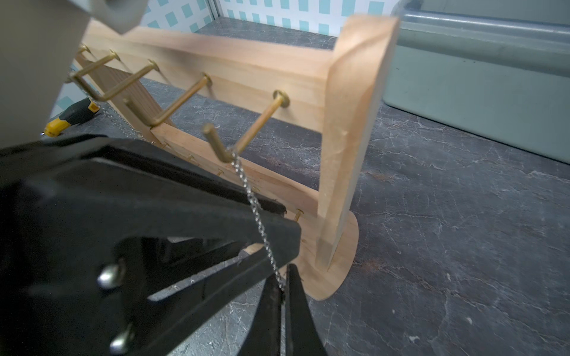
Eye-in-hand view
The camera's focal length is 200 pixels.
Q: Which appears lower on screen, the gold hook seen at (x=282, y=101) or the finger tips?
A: the finger tips
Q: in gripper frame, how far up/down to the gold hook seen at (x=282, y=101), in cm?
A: up 7.7 centimeters
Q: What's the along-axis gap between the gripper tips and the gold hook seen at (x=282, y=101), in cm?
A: 1.3 centimeters
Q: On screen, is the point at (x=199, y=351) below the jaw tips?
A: yes
